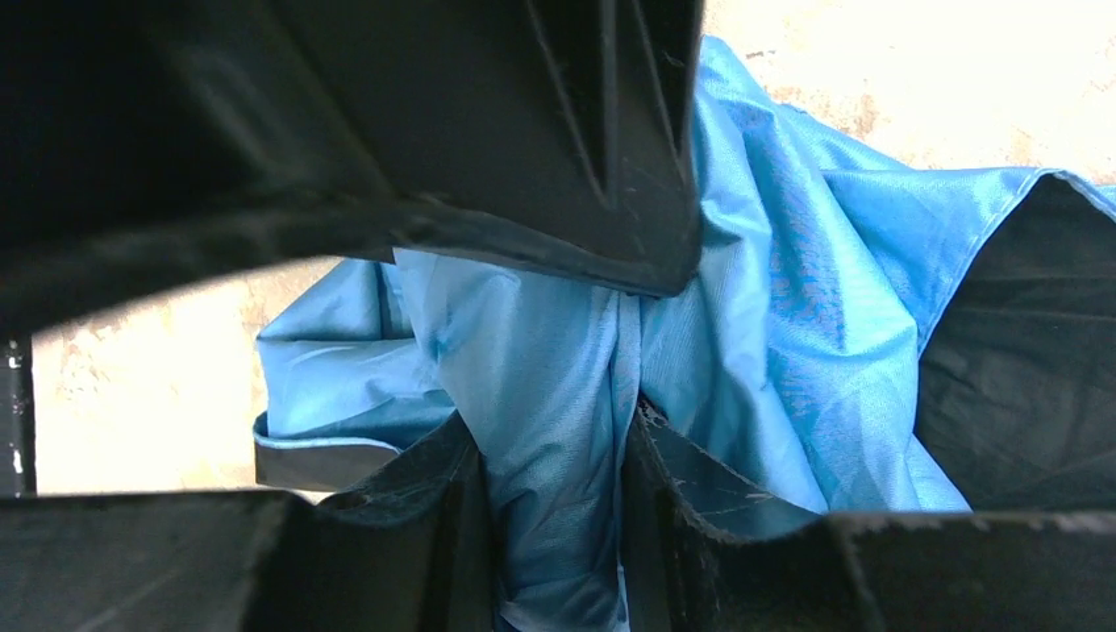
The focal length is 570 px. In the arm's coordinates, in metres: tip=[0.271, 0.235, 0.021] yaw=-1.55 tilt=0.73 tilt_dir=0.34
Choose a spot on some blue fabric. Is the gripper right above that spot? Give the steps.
Blue fabric: at (773, 356)
Going straight down, the gripper lands at: (582, 403)
Offset right in the image ≈ 0.049 m
Offset up in the image ≈ 0.023 m
Image right, in the arm's axes = (cos(yaw), sin(yaw)) = (cos(-1.55), sin(-1.55)) = (0.021, -1.000)
Image up, in the arm's axes = (-sin(yaw), cos(yaw)) = (1.000, 0.021)
Move = offset right * image right + offset up * image up = 0.049 * (0.021, -1.000) + 0.023 * (1.000, 0.021) = (0.024, -0.049) m
Goal = tip + move = (0.271, 0.235) + (0.024, -0.049) = (0.295, 0.186) m
Length of the move = sqrt(0.024^2 + (-0.049)^2) = 0.055 m
Lined up (within 0.02 m)? 0.055 >= 0.02, so no
